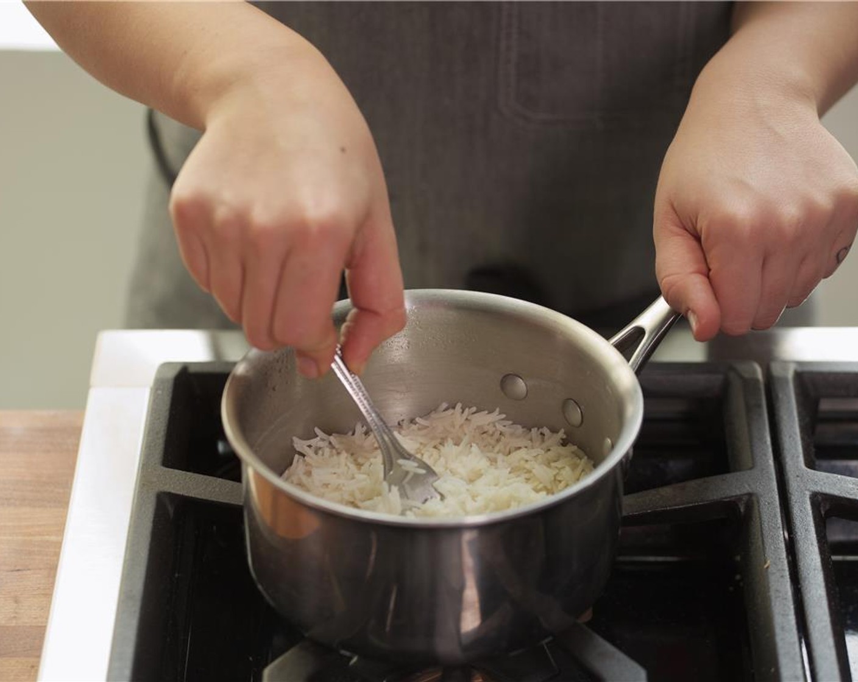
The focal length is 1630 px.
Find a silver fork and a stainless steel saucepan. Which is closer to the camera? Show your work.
Silver fork: pixel (389, 444), depth ≈ 71.8 cm
Stainless steel saucepan: pixel (459, 554), depth ≈ 61.5 cm
Depths: 61.5 < 71.8
Closer to the camera: stainless steel saucepan
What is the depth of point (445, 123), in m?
0.981
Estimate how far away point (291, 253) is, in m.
0.638
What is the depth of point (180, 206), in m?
0.640
